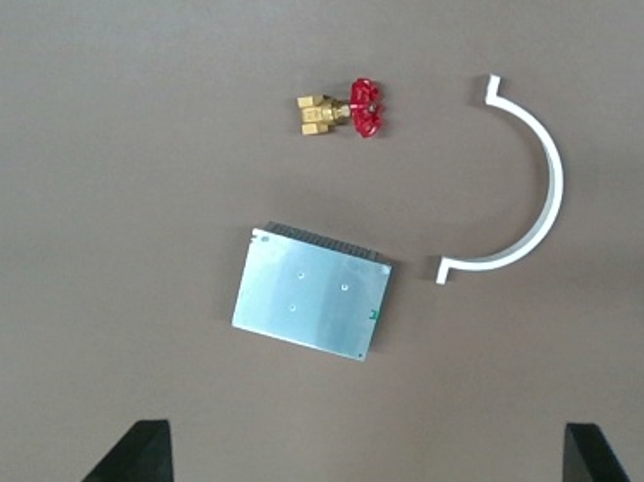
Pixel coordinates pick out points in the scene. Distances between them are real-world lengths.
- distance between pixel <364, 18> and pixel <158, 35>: 18.9 cm
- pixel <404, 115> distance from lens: 60.5 cm
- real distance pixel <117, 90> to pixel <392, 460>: 45.6 cm
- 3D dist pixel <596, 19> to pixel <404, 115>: 19.3 cm
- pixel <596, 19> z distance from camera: 55.7 cm
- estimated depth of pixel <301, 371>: 68.6 cm
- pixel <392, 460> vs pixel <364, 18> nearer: Pixel <364, 18>
